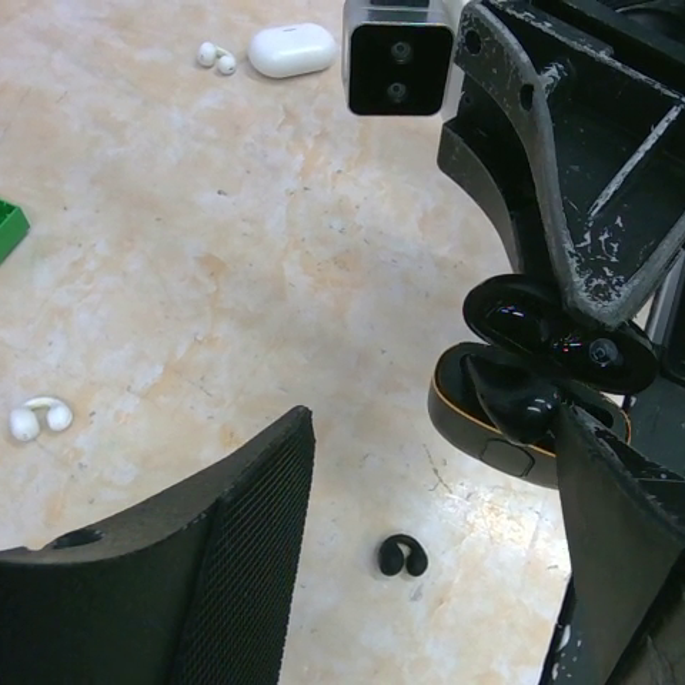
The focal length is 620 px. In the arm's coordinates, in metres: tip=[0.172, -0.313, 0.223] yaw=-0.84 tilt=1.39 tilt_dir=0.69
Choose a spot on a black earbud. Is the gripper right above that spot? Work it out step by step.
Black earbud: pixel (393, 562)
Going straight down, the gripper lands at: (352, 568)
Gap right in the image ≈ 0.020 m
Gap up in the image ≈ 0.002 m
Image right, in the arm's axes = (cos(yaw), sin(yaw)) = (cos(-0.84), sin(-0.84)) = (0.667, -0.745)
Image up, in the arm's axes = (-sin(yaw), cos(yaw)) = (0.745, 0.667)
Move = gap right * image right + gap up * image up = 0.020 * (0.667, -0.745) + 0.002 * (0.745, 0.667) = (0.015, -0.014) m
New position = tip + move = (0.172, -0.313) + (0.015, -0.014) = (0.187, -0.327) m
Length of the move = sqrt(0.015^2 + (-0.014)^2) = 0.021 m
Lined up (within 0.02 m)? 0.021 >= 0.02, so no
